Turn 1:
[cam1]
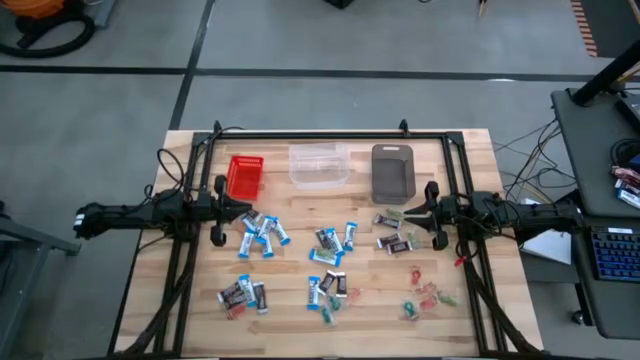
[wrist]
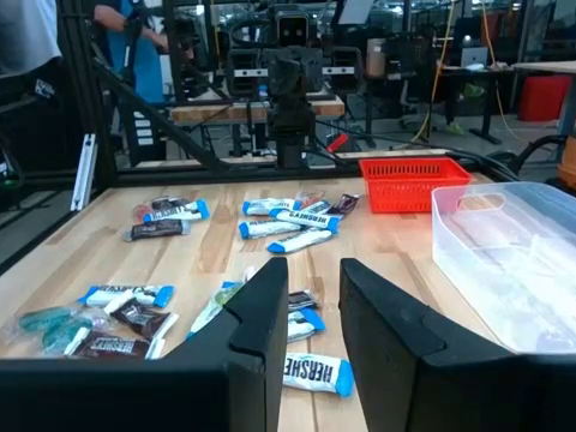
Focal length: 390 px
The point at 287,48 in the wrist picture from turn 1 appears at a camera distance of 53 centimeters.
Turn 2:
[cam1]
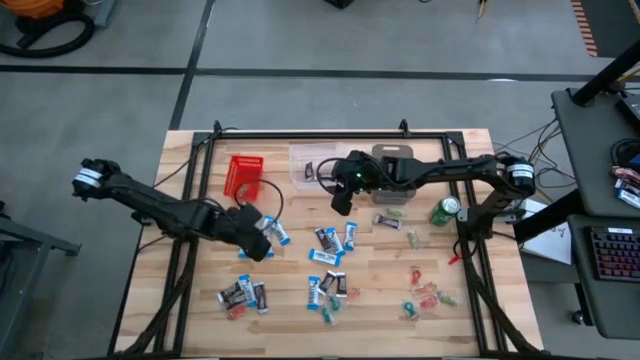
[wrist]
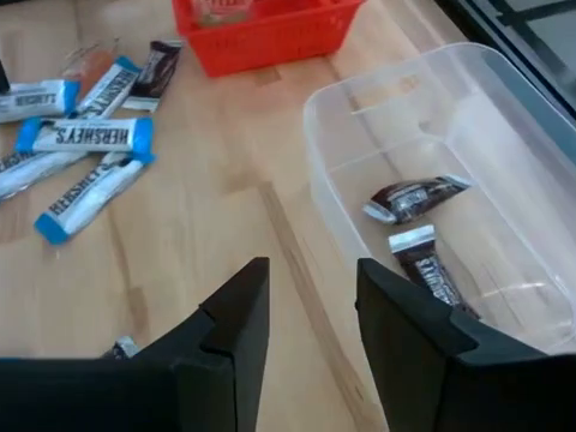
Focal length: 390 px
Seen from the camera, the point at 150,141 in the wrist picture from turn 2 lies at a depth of 31 centimeters.
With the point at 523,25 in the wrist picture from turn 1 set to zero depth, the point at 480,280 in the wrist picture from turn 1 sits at -327 centimeters.
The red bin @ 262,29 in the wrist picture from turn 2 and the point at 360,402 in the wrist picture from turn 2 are 28 centimeters apart.
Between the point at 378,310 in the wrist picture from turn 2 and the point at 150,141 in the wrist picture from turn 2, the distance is 27 centimeters.
